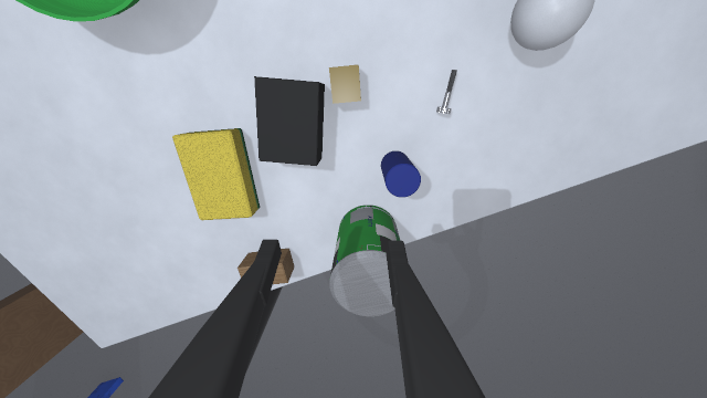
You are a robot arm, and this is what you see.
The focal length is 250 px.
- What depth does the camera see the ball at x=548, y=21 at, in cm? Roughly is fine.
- Roughly 20 cm
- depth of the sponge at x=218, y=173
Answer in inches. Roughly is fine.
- Roughly 11 in
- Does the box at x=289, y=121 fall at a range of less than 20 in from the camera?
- Yes
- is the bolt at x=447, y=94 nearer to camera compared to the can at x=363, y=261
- No
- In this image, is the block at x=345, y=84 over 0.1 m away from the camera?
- Yes
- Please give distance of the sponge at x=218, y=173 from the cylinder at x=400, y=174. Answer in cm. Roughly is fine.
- Roughly 20 cm
